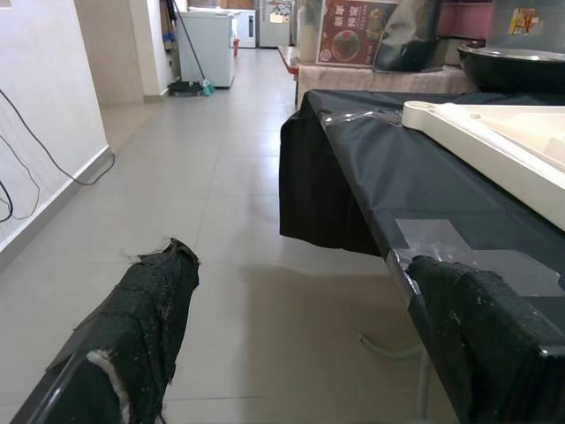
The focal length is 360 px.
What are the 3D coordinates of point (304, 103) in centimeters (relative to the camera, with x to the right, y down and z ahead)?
(4.5, -25.4, 84.7)

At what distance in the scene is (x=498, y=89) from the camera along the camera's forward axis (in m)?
0.93

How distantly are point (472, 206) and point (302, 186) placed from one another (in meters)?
0.61

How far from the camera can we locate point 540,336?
0.06 m

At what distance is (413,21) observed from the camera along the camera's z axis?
1097mm

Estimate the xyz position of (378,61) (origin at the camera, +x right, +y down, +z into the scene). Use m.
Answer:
(0.292, -0.472, 1.129)

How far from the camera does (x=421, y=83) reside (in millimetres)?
1155

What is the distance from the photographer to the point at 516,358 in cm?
6.3

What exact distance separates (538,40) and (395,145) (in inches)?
24.92

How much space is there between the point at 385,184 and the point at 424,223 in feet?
0.28

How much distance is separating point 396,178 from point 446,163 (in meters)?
0.09

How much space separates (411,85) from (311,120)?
507 mm

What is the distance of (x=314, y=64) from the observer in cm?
116.3

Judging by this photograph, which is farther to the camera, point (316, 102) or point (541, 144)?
point (316, 102)

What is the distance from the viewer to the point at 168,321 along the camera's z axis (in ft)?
0.26

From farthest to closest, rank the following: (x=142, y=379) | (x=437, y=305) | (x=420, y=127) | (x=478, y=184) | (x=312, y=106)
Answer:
(x=312, y=106)
(x=420, y=127)
(x=478, y=184)
(x=437, y=305)
(x=142, y=379)

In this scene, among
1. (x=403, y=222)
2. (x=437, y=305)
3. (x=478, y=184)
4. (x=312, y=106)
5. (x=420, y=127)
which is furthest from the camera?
(x=312, y=106)

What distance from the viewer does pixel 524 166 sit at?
390 millimetres

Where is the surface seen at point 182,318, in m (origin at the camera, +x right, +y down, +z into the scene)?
(-0.025, 0.026, 0.087)

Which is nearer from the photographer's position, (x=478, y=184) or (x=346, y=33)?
(x=478, y=184)

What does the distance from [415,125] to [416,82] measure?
0.67m

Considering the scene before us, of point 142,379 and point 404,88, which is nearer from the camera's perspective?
point 142,379

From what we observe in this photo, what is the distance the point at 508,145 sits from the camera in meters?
0.44
